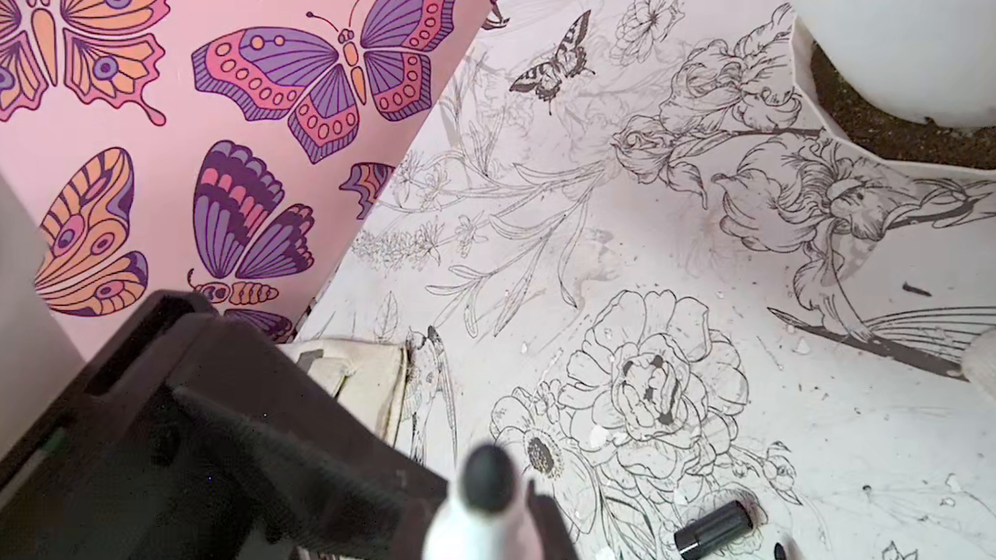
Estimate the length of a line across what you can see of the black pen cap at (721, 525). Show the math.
Physical size ≈ 3.6 cm
Edges: (679, 551), (747, 510)
Size in pixels = √((747 - 679)² + (551 - 510)²) = 79 px
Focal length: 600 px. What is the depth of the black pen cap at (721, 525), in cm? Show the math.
Depth = focal length · physical size / size in pixels = 600 · 3.6 / 79 = 27.3 cm
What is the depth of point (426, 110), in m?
0.700
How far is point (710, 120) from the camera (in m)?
0.371
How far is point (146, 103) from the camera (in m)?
0.564
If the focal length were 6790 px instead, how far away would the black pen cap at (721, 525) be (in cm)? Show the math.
Depth = focal length · physical size / size in pixels = 6790 · 3.6 / 79 = 309.4 cm
